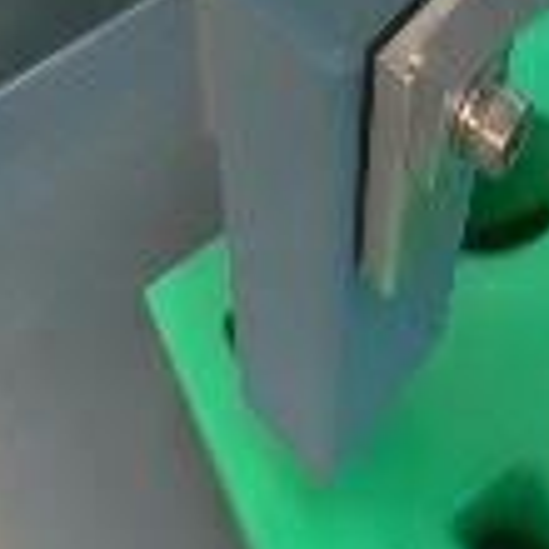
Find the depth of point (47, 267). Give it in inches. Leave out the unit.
12.5
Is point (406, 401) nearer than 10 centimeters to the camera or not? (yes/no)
No.
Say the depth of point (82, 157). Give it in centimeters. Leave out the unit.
34.1
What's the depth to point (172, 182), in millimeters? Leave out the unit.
330
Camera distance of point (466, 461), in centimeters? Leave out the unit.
21.5
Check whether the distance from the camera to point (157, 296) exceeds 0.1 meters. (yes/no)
Yes.
